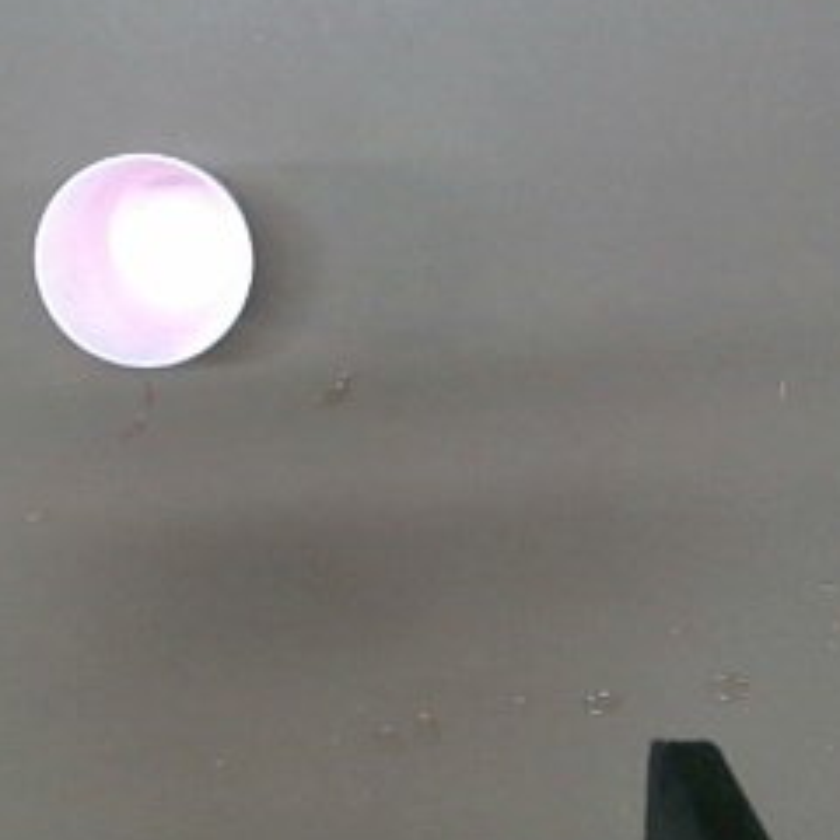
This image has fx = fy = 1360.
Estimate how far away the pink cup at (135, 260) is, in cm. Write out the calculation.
Real size ~ 8.5 cm
Endpoints: (36, 260), (253, 260)
Size in pixels = 253 - 36 = 217 px
Depth = focal length * real size / size in pixels = 1360 * 8.5 / 217 = 53.3 cm
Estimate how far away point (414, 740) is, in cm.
58.5
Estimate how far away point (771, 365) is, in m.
0.560
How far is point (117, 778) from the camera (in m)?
0.590
